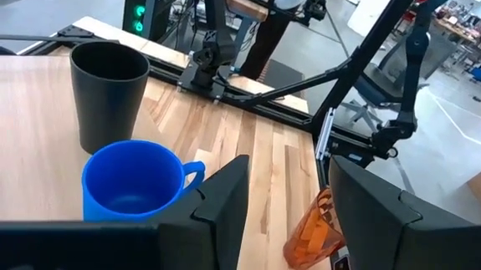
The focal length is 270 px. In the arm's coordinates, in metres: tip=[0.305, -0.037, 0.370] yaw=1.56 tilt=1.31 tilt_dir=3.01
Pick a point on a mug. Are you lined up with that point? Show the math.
Mug: at (135, 181)
Where the gripper would land if it went straight down: below the picture
Gap right in the picture ≈ -0.088 m
Gap up in the picture ≈ 0.122 m
Picture right, in the arm's axes = (cos(yaw), sin(yaw)) = (cos(1.56), sin(1.56)) = (0.011, 1.000)
Picture up, in the arm's axes = (-sin(yaw), cos(yaw)) = (-1.000, 0.011)
Move = gap right × picture right + gap up × picture up = -0.088 × (0.011, 1.000) + 0.122 × (-1.000, 0.011) = (-0.123, -0.087) m
Target = tip + move = (0.305, -0.037) + (-0.123, -0.087) = (0.182, -0.124) m
Length of the move = √((-0.123)² + (-0.087)²) = 0.151 m
Lined up (within 0.02 m)? 0.151 ≥ 0.02, so no
